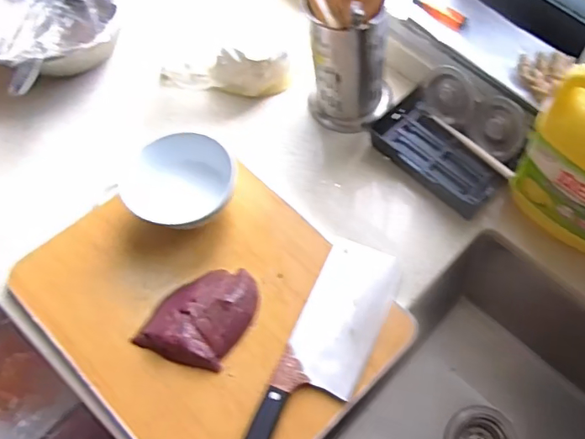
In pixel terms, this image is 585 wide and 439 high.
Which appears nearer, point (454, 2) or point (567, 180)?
point (567, 180)

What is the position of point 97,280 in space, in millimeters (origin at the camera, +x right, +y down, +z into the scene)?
(-217, 73, 645)

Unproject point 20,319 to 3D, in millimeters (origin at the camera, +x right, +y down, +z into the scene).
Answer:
(-302, 119, 656)

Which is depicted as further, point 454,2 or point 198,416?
point 454,2

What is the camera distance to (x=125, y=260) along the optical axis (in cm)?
65.1

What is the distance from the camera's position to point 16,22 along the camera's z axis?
2.620 ft

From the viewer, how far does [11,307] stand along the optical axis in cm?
66.4

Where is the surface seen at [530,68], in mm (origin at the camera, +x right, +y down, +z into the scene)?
(308, -197, 615)

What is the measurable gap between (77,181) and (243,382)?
1.394 feet

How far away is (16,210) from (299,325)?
1.451ft

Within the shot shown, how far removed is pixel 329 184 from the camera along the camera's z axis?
0.682 metres

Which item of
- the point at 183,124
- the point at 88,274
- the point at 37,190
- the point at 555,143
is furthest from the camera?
the point at 37,190

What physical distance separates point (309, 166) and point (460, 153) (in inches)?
8.07

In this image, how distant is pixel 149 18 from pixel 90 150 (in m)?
0.214

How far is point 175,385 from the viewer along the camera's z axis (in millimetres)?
580

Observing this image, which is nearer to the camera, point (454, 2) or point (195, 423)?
point (195, 423)

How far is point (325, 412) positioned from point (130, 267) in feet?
0.948

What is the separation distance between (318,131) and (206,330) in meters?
0.316

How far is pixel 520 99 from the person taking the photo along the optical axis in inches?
24.44

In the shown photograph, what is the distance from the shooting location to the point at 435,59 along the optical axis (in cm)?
67.7

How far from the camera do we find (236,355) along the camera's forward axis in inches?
22.63

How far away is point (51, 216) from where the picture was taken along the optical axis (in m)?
0.797

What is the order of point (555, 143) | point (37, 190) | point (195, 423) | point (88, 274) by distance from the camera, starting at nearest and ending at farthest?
point (555, 143) → point (195, 423) → point (88, 274) → point (37, 190)
